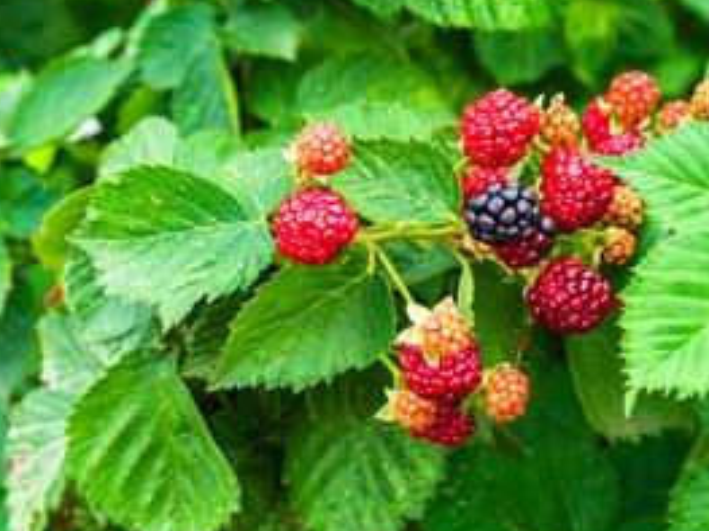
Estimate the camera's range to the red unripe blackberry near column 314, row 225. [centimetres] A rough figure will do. The red unripe blackberry near column 314, row 225 sits about 39 centimetres away.
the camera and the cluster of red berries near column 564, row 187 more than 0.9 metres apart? No.
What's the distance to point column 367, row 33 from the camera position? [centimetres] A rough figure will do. 56 centimetres.
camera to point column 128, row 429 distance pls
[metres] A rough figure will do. It's roughly 0.43 metres from the lens.
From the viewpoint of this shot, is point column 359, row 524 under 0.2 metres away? No.
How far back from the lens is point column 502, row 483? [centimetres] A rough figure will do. Looks like 50 centimetres.
